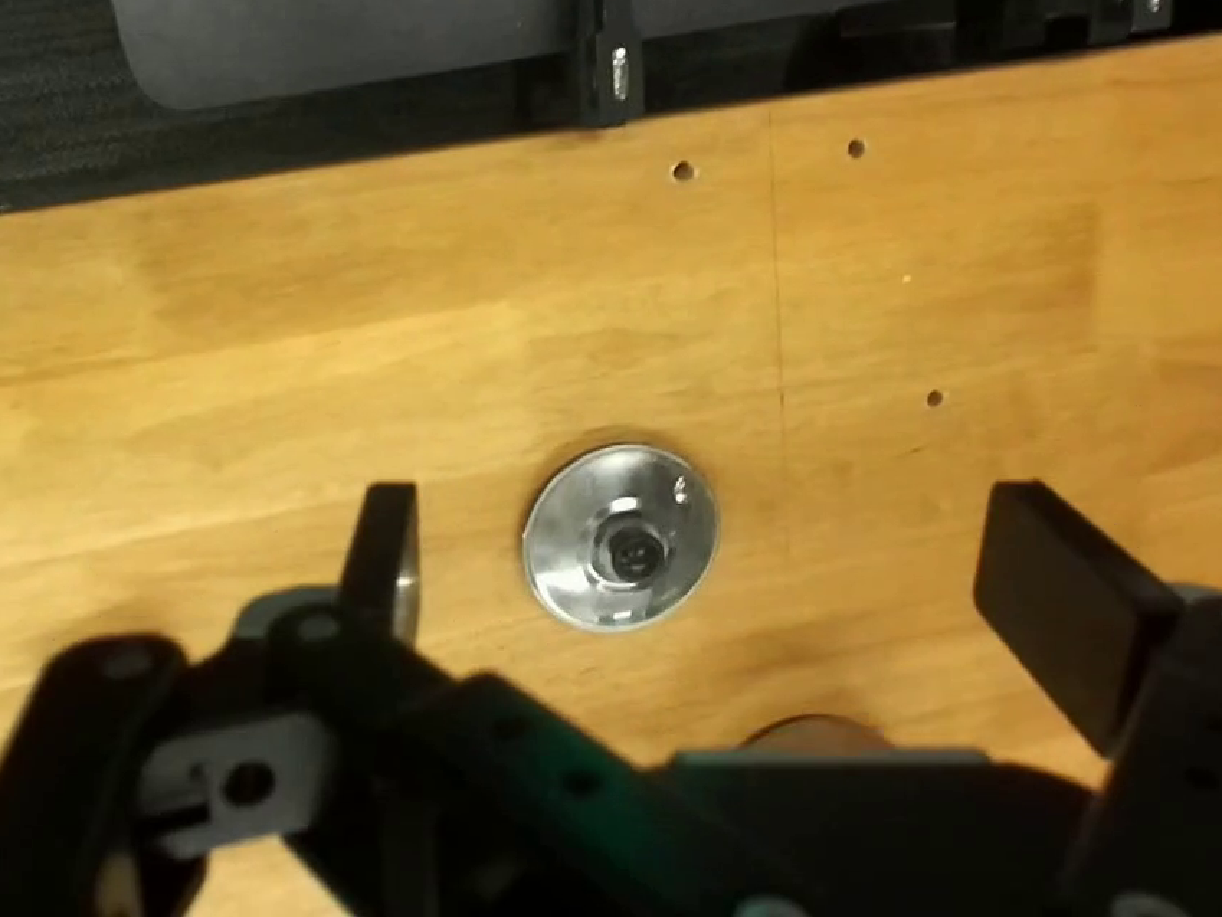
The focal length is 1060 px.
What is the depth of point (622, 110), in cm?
42.3
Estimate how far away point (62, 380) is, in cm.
44.3
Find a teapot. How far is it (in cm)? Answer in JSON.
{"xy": [818, 734], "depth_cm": 54.5}
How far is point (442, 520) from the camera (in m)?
0.487
